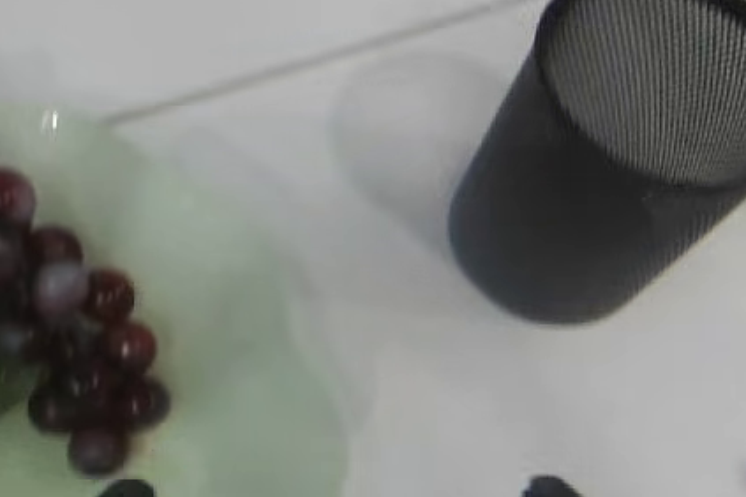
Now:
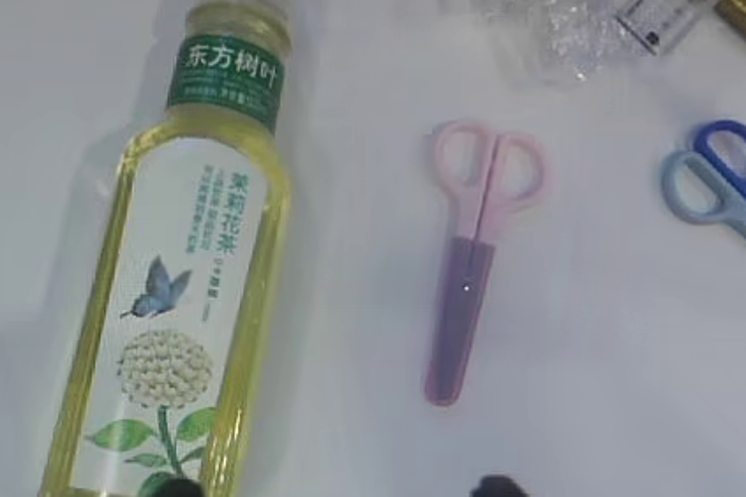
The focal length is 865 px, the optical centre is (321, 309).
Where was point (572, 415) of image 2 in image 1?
out of view
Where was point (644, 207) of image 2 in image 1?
out of view
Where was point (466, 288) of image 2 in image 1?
out of view
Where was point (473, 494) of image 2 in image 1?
on the gripper
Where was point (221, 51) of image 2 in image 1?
out of view
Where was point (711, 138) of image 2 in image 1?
out of view
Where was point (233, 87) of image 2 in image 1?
out of view
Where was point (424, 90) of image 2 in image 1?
out of view
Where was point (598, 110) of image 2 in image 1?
out of view
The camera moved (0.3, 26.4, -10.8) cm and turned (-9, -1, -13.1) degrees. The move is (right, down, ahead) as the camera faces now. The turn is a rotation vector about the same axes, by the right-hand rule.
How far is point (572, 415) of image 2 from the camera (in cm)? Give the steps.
Match in image 1: out of view, so can't triangulate
Depth ≈ 35.6 cm
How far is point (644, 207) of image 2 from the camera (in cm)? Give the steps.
Match in image 1: out of view, so can't triangulate
Depth ≈ 38.1 cm
